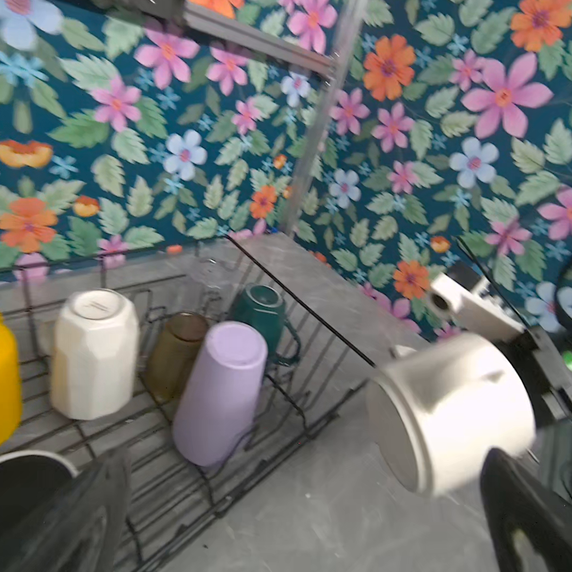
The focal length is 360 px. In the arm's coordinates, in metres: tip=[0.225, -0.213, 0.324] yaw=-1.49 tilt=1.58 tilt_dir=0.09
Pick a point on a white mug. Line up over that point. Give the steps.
White mug: pixel (450, 409)
Spot straight below the gripper: below the picture
Error right in the picture: about 0.107 m
Error up in the picture: about 0.093 m
Picture right, in the arm's axes = (cos(yaw), sin(yaw)) = (cos(-1.49), sin(-1.49)) = (0.081, -0.997)
Picture up, in the arm's axes = (-sin(yaw), cos(yaw)) = (0.997, 0.081)
Move = error right * picture right + error up * picture up = 0.107 * (0.081, -0.997) + 0.093 * (0.997, 0.081) = (0.101, -0.099) m
Target = tip + move = (0.225, -0.213) + (0.101, -0.099) = (0.326, -0.312) m
Length of the move = sqrt(0.101^2 + (-0.099)^2) = 0.141 m
Already lined up (within 0.02 m)? 0.141 >= 0.02, so no
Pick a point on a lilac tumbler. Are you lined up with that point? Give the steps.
Lilac tumbler: pixel (222, 389)
Spot straight below the gripper: below the picture
Error right in the picture: about -0.025 m
Error up in the picture: about 0.193 m
Picture right, in the arm's axes = (cos(yaw), sin(yaw)) = (cos(-1.49), sin(-1.49)) = (0.081, -0.997)
Picture up, in the arm's axes = (-sin(yaw), cos(yaw)) = (0.997, 0.081)
Move = error right * picture right + error up * picture up = -0.025 * (0.081, -0.997) + 0.193 * (0.997, 0.081) = (0.190, 0.041) m
Target = tip + move = (0.225, -0.213) + (0.190, 0.041) = (0.415, -0.172) m
Length of the move = sqrt(0.190^2 + 0.041^2) = 0.194 m
Lined up (within 0.02 m)? 0.194 >= 0.02, so no
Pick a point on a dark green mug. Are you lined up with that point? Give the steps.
Dark green mug: pixel (258, 307)
Spot straight below the gripper: below the picture
Error right in the picture: about -0.008 m
Error up in the picture: about 0.311 m
Picture right, in the arm's axes = (cos(yaw), sin(yaw)) = (cos(-1.49), sin(-1.49)) = (0.081, -0.997)
Picture up, in the arm's axes = (-sin(yaw), cos(yaw)) = (0.997, 0.081)
Move = error right * picture right + error up * picture up = -0.008 * (0.081, -0.997) + 0.311 * (0.997, 0.081) = (0.309, 0.033) m
Target = tip + move = (0.225, -0.213) + (0.309, 0.033) = (0.534, -0.180) m
Length of the move = sqrt(0.309^2 + 0.033^2) = 0.311 m
Lined up (within 0.02 m)? 0.311 >= 0.02, so no
